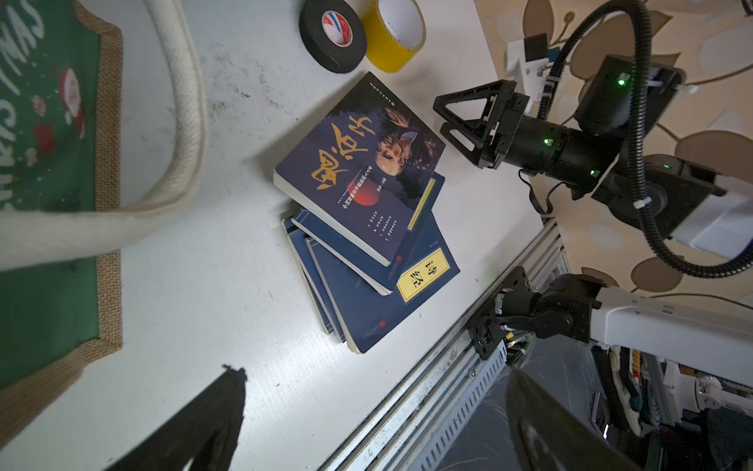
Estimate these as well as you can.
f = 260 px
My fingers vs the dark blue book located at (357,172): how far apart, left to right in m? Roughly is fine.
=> left 0.02
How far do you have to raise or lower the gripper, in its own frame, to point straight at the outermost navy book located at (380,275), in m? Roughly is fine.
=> down 0.08
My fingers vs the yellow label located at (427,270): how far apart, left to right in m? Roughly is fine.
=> right 0.07
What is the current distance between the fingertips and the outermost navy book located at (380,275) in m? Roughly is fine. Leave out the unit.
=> 0.19
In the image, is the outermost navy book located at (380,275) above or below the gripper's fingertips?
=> above
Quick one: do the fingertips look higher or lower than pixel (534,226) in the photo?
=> lower
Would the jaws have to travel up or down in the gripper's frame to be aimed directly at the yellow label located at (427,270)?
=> down
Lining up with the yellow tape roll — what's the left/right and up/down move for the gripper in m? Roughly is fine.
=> right 0.02, up 0.17
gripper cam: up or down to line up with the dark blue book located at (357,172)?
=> up
